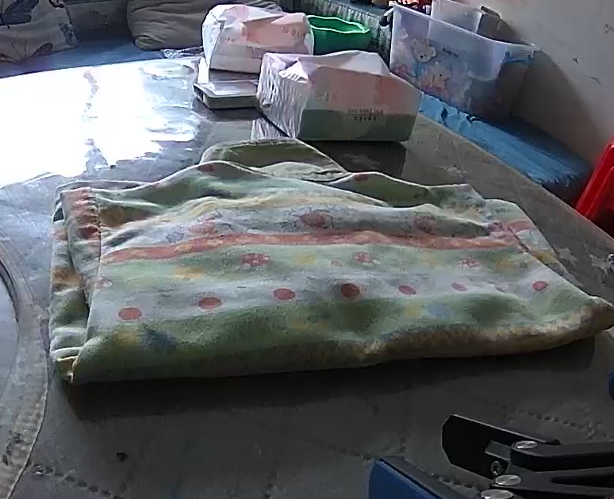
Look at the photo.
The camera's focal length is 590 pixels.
How far off is the folded blanket at column 305, row 276 from whoever took this picture? I need it in centimeters. Roughly is fine. Number only.
=> 28
What's the depth to the surface at column 17, row 47? I need it in centimeters. Roughly is fine. Number only.
=> 158
Where along the depth axis is the surface at column 427, row 81, counting from the camera? I need it in centimeters. Roughly is fine. Number only.
=> 181
If I'm looking through this camera, how far away is the surface at column 132, row 129? I need it in centimeters. Roughly is fine. Number only.
=> 46
At what distance from the camera does the surface at column 184, row 239 appear? I need it in centimeters. Roughly is fine. Number only.
=> 29
I'm trying to tell which is farther from the camera, the surface at column 232, row 214 or the surface at column 143, row 384.
=> surface at column 232, row 214
